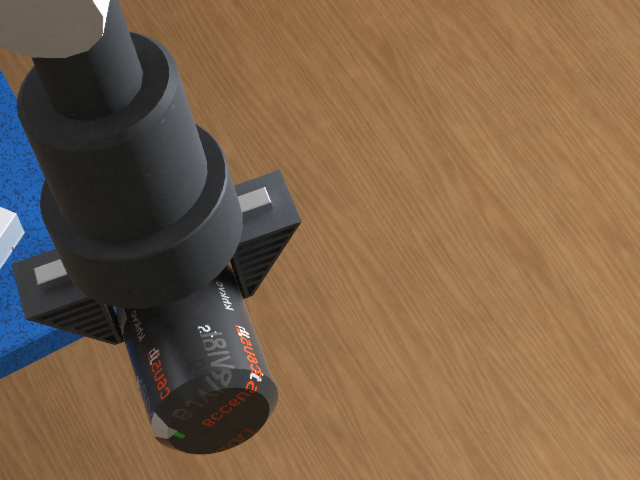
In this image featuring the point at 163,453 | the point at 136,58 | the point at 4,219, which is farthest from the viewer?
the point at 163,453

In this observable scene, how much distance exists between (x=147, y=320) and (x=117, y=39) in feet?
0.541

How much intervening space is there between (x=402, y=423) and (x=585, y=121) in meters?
0.475

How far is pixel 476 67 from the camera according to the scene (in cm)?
212.2

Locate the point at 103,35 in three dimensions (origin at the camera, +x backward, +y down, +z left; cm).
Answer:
(-63.0, -7.9, 8.3)

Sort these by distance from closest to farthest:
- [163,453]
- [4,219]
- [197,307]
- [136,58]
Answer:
[136,58] → [197,307] → [4,219] → [163,453]

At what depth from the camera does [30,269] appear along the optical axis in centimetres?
75.4

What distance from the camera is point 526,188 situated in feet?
6.636

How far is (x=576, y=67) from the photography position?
2.111m

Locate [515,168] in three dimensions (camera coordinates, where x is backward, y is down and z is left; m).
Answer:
(-2.039, -0.089, -0.243)

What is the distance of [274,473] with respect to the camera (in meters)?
1.851

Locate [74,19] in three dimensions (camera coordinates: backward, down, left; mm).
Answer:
(-602, -81, 90)

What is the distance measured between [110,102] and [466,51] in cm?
152.0

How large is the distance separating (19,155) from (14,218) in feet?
0.240

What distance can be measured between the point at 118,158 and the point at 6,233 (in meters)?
0.476

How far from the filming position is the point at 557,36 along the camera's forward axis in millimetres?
2139

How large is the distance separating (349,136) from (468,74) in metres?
0.179

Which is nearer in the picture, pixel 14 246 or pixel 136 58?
pixel 136 58

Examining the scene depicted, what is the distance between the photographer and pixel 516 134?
2.064 m

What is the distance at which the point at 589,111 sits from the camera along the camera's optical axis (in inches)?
81.69

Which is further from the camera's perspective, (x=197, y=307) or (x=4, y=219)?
(x=4, y=219)

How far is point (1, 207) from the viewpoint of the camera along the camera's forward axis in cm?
112.0

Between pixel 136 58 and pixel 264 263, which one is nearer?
pixel 136 58
